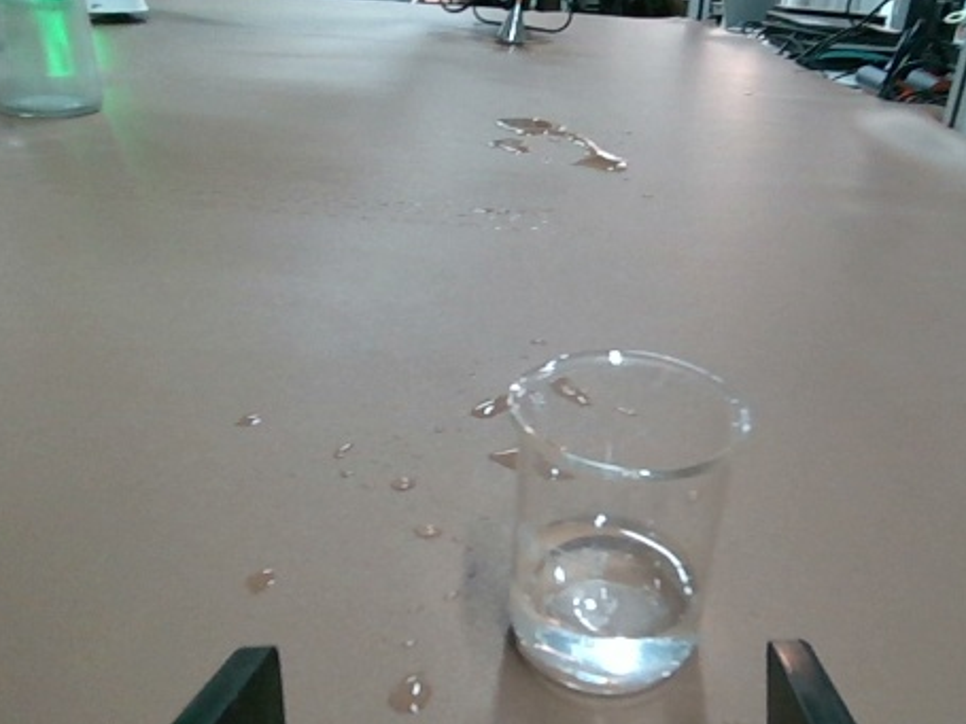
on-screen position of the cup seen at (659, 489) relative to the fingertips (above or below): Above.
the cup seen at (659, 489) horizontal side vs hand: Right.
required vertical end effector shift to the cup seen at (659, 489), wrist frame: 2.4 cm up.
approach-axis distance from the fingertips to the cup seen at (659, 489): 3.5 cm.
